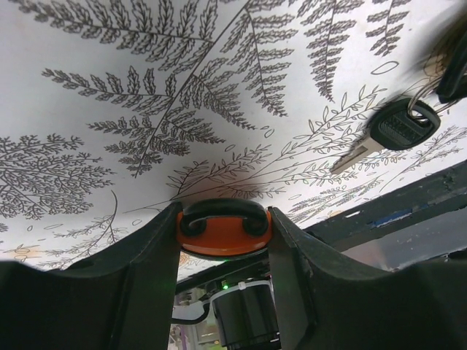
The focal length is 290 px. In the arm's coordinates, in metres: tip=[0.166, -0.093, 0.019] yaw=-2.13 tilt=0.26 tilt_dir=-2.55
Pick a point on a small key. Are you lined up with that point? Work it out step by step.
Small key: at (395, 131)
Going straight down, the gripper lands at: (221, 199)
Error right in the picture ≈ 0.073 m
Error up in the picture ≈ 0.046 m
Picture right, in the arm's axes = (cos(yaw), sin(yaw)) = (cos(-2.13), sin(-2.13)) = (-0.531, -0.848)
Picture up, in the arm's axes = (-sin(yaw), cos(yaw)) = (0.848, -0.531)
Move = error right × picture right + error up × picture up = 0.073 × (-0.531, -0.848) + 0.046 × (0.848, -0.531) = (0.000, -0.086) m
Goal = tip + move = (0.166, -0.093) + (0.000, -0.086) = (0.166, -0.179) m
Length of the move = √(0.000² + (-0.086)²) = 0.086 m
Lined up (within 0.02 m)? 0.086 ≥ 0.02, so no
